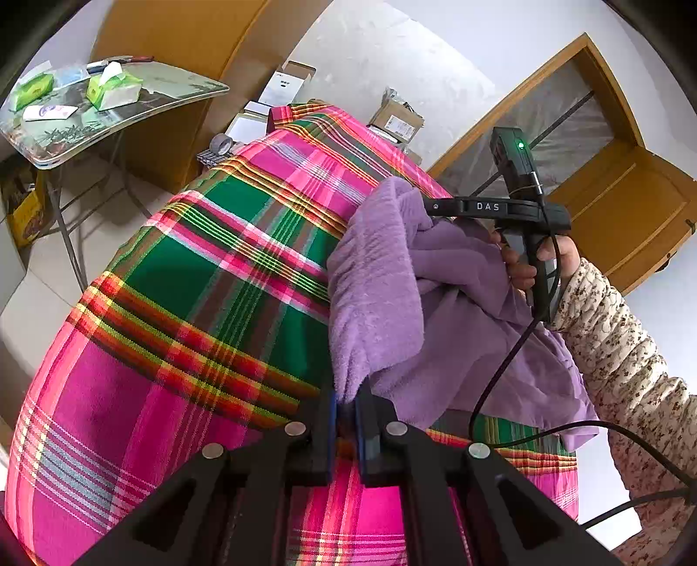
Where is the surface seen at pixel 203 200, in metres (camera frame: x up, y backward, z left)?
(0.065, -0.140, 0.088)

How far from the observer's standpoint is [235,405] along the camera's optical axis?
0.101 meters

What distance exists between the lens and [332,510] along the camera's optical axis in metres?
0.097

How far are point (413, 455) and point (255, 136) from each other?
123.6cm

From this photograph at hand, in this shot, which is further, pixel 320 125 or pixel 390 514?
pixel 320 125

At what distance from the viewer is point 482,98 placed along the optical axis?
88.8 centimetres

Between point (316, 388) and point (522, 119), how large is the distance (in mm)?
1879

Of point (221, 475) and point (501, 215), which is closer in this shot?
point (221, 475)

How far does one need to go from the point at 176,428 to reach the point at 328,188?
224 millimetres

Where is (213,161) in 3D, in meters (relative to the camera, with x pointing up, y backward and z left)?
(0.565, -0.846, 0.516)

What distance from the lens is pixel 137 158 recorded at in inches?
30.09

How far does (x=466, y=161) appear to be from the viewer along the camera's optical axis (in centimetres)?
140.7

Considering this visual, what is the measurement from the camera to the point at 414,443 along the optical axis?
7.1 cm

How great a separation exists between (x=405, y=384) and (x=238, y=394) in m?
0.102

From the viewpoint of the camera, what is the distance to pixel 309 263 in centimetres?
16.9

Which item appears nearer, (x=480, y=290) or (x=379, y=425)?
(x=379, y=425)

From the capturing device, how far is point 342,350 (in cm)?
11.2
